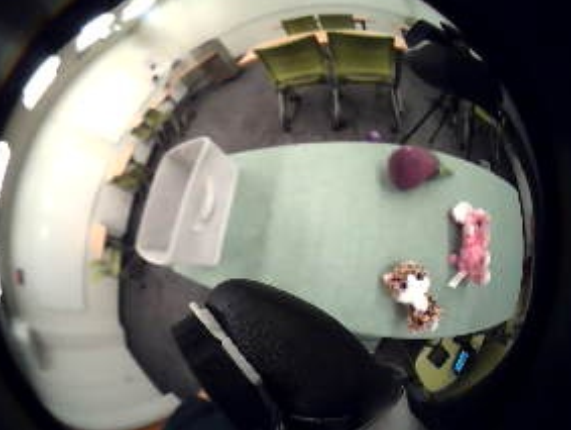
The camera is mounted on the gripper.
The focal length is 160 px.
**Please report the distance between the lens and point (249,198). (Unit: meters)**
The camera is 0.427m from point (249,198).

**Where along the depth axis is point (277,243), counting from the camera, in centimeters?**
Maybe 37.7cm.

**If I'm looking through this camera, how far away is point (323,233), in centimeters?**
Close to 35.7cm.

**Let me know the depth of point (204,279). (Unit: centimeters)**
Approximately 40.4cm.

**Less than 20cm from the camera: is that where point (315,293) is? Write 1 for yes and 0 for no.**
0

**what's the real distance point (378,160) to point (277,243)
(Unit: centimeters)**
That's roughly 32.5cm.

